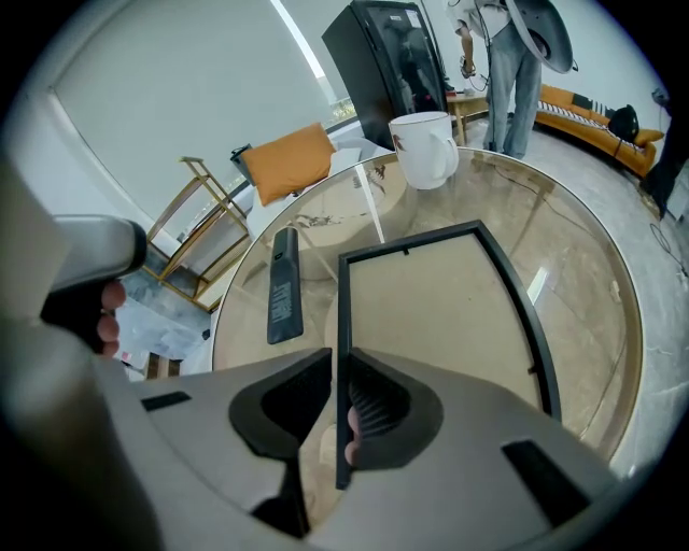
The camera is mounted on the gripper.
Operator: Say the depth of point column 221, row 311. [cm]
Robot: 22.8
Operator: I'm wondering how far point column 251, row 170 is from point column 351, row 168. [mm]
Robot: 797
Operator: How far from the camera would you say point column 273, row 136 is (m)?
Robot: 0.978
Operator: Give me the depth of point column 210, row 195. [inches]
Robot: 40.1
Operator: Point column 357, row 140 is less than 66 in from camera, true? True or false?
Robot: true
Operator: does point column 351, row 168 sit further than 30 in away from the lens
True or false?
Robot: false
